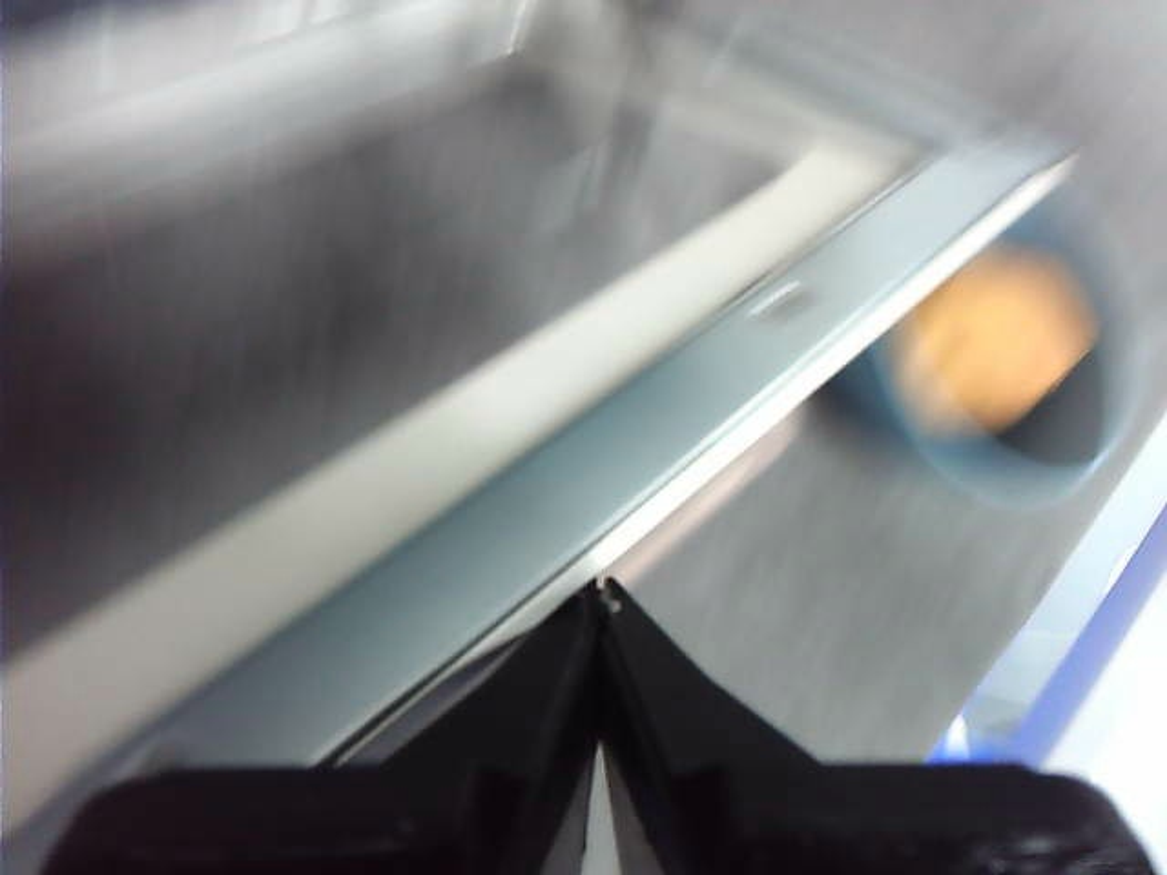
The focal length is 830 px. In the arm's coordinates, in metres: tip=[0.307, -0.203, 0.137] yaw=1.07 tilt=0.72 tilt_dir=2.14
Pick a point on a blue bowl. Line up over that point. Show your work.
Blue bowl: at (1031, 463)
Where the gripper would land: (423, 649)
Gap right in the picture ≈ 0.211 m
Gap up in the picture ≈ 0.066 m
Picture right, in the arm's axes = (cos(yaw), sin(yaw)) = (cos(1.07), sin(1.07)) = (0.480, 0.877)
Picture up, in the arm's axes = (-sin(yaw), cos(yaw)) = (-0.877, 0.480)
Move = gap right · picture right + gap up · picture up = 0.211 · (0.480, 0.877) + 0.066 · (-0.877, 0.480) = (0.043, 0.217) m
Target = tip + move = (0.307, -0.203) + (0.043, 0.217) = (0.350, 0.014) m
Distance to move = √(0.043² + 0.217²) = 0.221 m
Lined up to begin with (within 0.02 m)? 0.221 ≥ 0.02, so no
